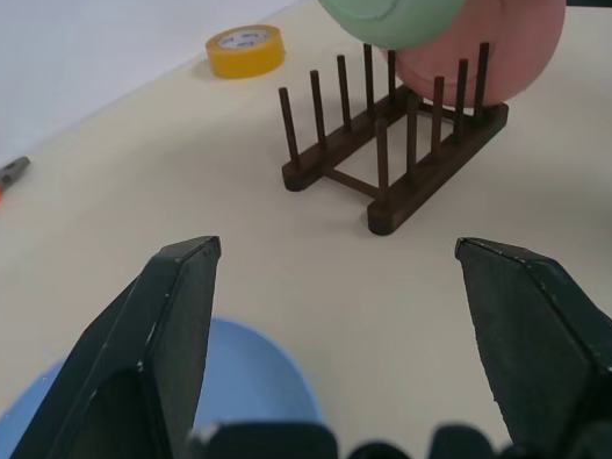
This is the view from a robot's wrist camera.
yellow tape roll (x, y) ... x=243, y=50
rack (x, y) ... x=411, y=146
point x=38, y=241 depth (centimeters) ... 41
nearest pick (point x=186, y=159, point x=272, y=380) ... point x=272, y=380
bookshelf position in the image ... not found
